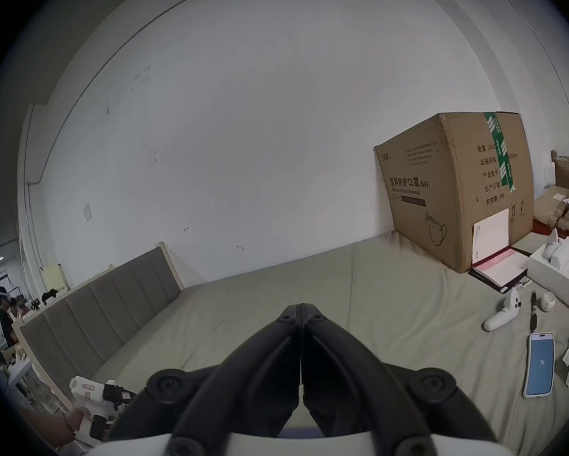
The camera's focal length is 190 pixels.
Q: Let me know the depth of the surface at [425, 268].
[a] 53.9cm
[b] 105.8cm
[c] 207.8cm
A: a
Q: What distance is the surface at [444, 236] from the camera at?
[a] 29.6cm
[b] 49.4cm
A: b
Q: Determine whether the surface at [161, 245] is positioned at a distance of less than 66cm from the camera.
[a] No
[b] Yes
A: a
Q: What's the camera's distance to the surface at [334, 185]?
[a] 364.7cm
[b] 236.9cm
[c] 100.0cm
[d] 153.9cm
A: c
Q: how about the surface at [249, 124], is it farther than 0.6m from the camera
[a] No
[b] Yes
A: b
